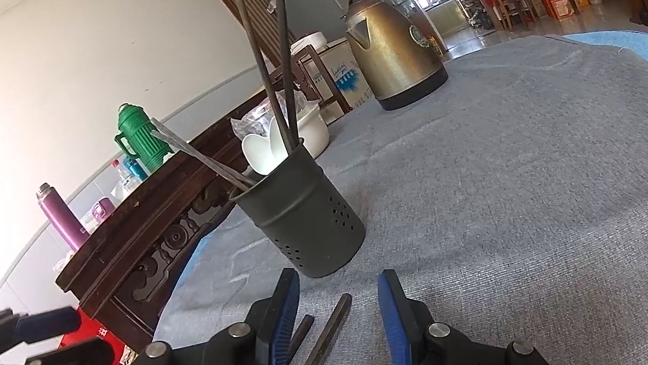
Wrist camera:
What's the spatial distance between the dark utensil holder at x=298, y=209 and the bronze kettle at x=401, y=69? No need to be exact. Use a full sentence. Taking depth into account, the dark utensil holder at x=298, y=209 and the bronze kettle at x=401, y=69 are 37 cm apart.
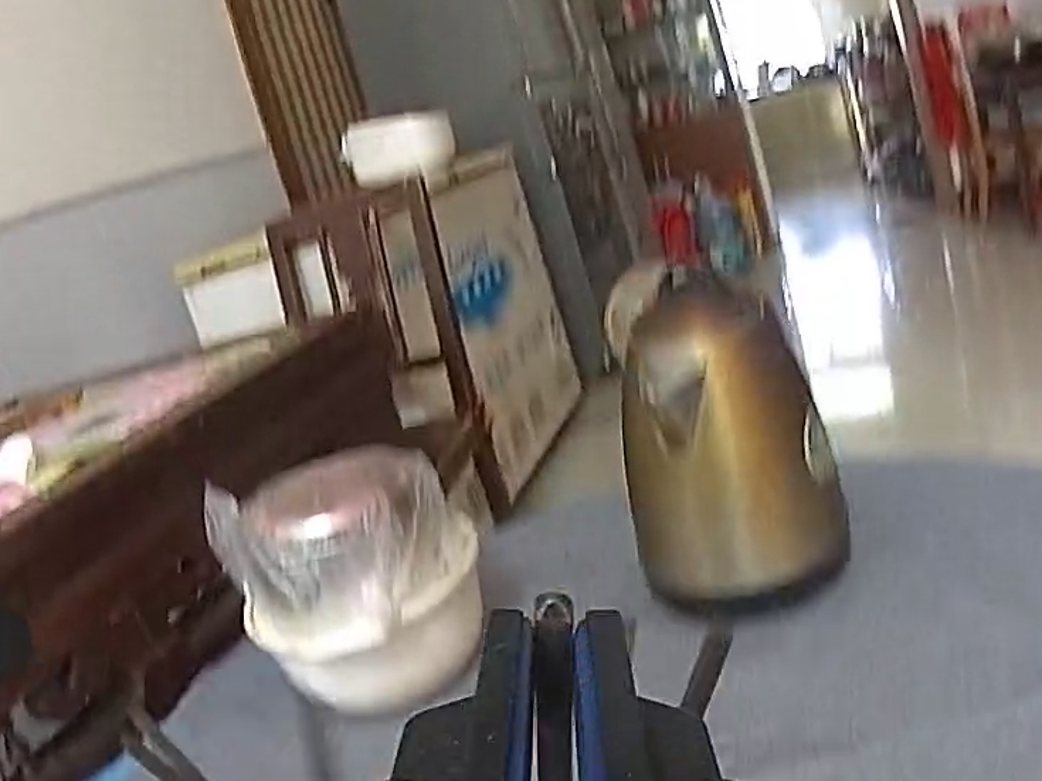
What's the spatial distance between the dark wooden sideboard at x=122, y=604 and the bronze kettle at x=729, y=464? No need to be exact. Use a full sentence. Taking depth into account, the dark wooden sideboard at x=122, y=604 and the bronze kettle at x=729, y=464 are 50 cm apart.
